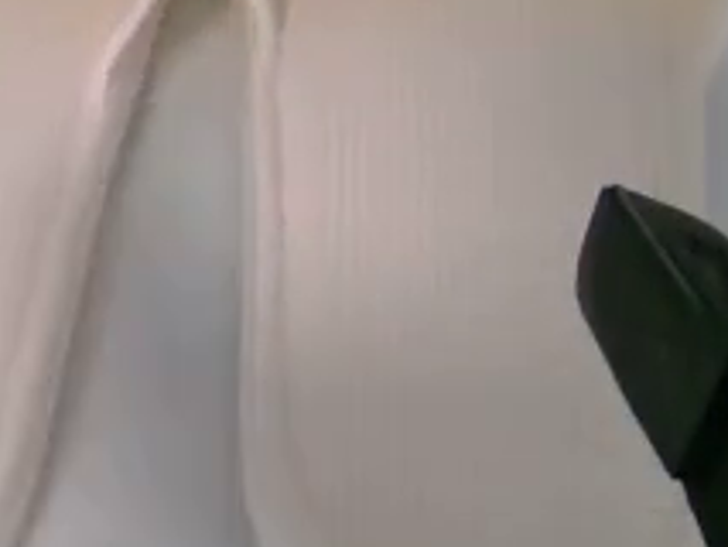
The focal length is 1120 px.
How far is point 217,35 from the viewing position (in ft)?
0.834

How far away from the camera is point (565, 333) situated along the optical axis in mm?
219

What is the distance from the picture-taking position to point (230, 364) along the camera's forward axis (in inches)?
8.89

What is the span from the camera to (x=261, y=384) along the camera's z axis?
221 millimetres
